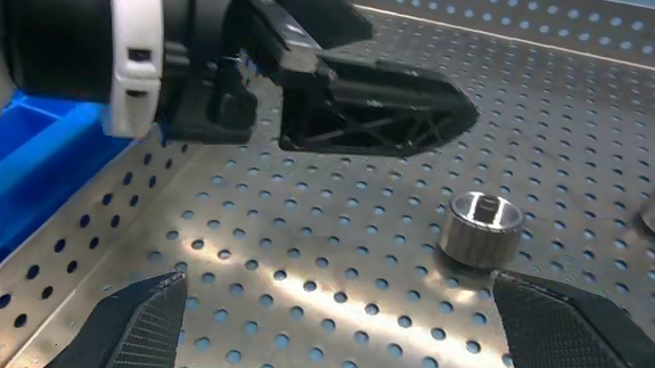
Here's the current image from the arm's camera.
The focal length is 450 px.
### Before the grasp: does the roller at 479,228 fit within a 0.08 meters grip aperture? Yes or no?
Yes

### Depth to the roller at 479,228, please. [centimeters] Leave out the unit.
21.2

